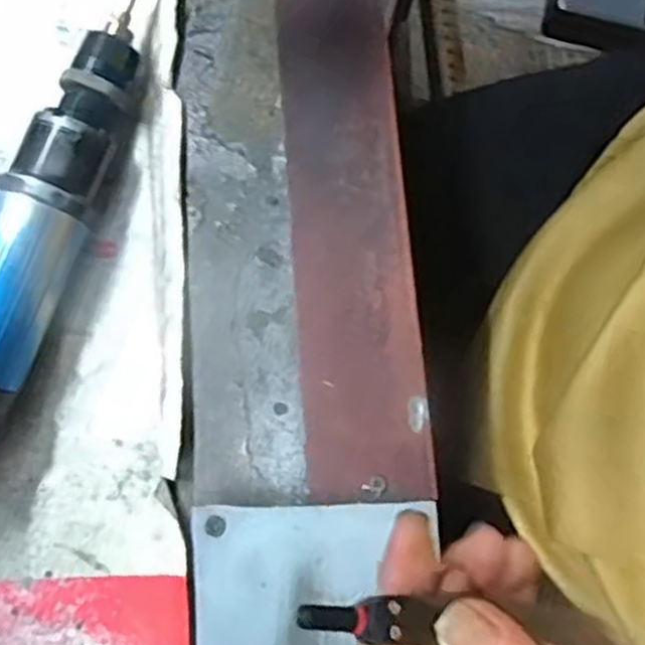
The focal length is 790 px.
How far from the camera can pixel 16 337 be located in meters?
0.29

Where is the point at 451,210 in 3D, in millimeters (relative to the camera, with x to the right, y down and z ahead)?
(77, -68, 475)

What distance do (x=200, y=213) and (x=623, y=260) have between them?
7.91 inches

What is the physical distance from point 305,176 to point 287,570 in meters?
0.16

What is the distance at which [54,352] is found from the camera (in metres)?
0.32

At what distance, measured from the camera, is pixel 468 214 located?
1.559 feet

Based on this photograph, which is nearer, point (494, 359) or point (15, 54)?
point (15, 54)

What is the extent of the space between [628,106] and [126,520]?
1.242 feet

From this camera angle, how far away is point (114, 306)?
1.053 ft

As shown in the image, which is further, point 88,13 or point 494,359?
point 494,359

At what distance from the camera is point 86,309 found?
1.058ft

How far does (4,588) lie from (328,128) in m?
0.23

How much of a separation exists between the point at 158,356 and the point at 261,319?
0.04 meters

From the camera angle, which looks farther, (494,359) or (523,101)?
(523,101)

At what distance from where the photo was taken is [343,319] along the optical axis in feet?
1.06

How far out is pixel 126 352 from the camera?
12.51 inches

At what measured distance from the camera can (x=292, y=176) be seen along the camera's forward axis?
33.3cm

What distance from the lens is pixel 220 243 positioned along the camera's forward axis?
328 mm

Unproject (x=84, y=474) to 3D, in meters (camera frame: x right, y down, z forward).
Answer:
(-0.095, 0.060, 0.313)

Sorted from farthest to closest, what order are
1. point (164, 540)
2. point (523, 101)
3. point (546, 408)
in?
1. point (523, 101)
2. point (546, 408)
3. point (164, 540)

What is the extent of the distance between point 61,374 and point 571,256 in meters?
0.25

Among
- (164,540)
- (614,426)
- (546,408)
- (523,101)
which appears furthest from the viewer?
(523,101)

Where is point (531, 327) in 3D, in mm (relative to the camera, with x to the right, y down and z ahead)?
(107, 2, 409)
